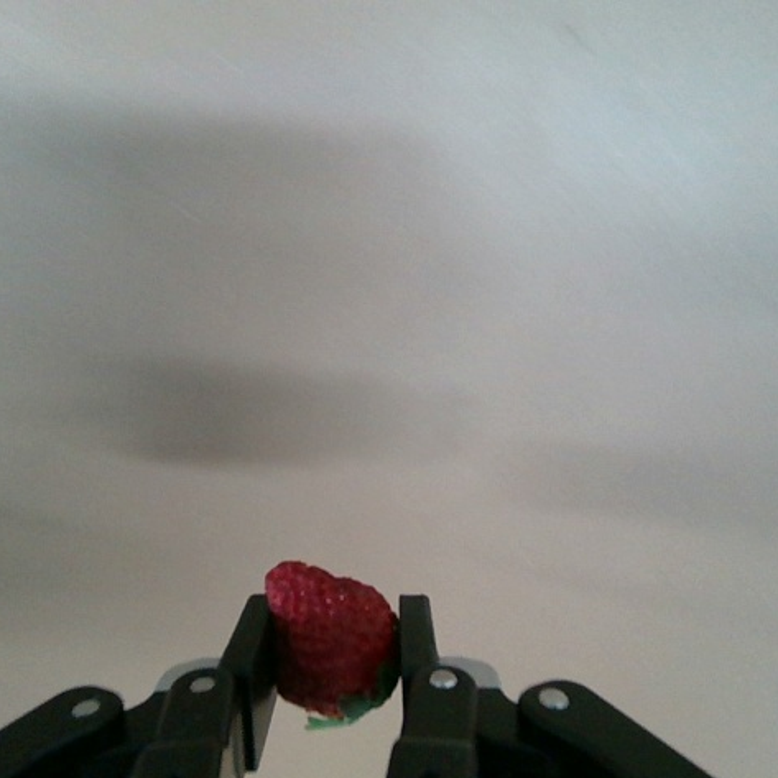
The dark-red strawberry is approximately 2.8 cm in width.
